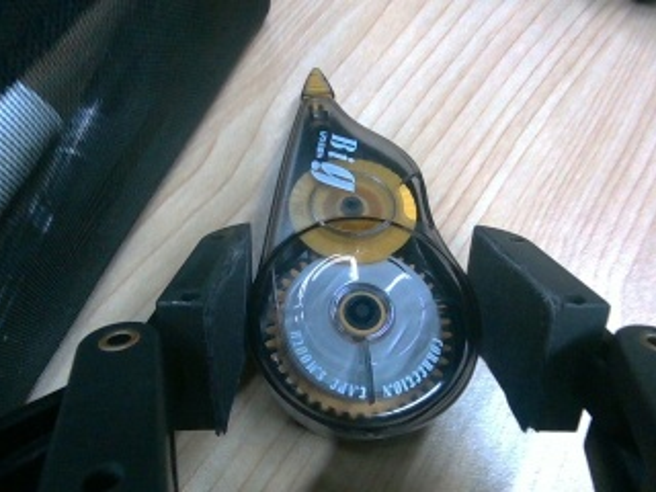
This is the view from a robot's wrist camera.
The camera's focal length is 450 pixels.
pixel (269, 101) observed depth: 0.14 m
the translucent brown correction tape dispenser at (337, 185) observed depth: 0.10 m
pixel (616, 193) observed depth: 0.13 m
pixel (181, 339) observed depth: 0.07 m
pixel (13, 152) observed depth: 0.08 m
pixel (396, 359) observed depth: 0.08 m
